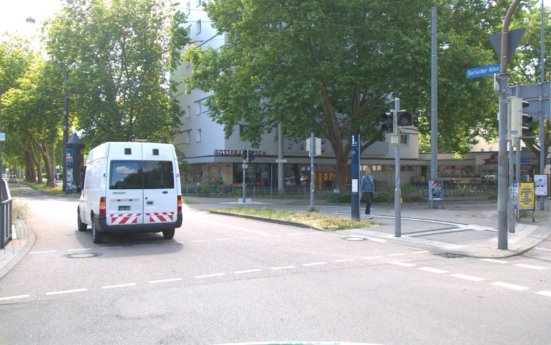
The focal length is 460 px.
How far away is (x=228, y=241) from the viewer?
1176 cm

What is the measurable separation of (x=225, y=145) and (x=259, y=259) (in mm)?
35127

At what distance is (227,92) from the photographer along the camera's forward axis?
2849 centimetres

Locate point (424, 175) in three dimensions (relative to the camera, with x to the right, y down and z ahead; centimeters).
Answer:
(1782, 63, 5719)

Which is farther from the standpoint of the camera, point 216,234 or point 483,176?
point 483,176

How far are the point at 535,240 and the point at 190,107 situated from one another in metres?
43.7

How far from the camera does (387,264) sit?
27.9 ft

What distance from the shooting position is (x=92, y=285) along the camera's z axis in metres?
6.99

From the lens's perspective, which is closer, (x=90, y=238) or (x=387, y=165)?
(x=90, y=238)

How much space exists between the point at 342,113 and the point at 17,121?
113 feet

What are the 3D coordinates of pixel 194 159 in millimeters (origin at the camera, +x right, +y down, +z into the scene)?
(-8408, -902, 45407)

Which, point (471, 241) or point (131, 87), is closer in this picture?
point (471, 241)

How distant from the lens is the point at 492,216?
16.5 metres

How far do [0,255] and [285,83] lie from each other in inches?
773

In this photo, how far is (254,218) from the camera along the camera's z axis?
17626mm

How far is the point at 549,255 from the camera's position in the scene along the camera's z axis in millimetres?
9638

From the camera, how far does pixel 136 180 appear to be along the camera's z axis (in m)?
12.8

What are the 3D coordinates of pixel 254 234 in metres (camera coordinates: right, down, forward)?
(-0.72, 1.73, 13.01)

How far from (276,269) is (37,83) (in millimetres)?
54544

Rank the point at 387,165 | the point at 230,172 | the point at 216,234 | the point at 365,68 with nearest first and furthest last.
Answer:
the point at 216,234
the point at 365,68
the point at 230,172
the point at 387,165

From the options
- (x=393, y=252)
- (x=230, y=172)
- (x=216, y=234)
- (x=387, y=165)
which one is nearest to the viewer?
(x=393, y=252)

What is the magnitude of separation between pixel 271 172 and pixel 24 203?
103ft

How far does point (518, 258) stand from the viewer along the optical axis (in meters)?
9.24
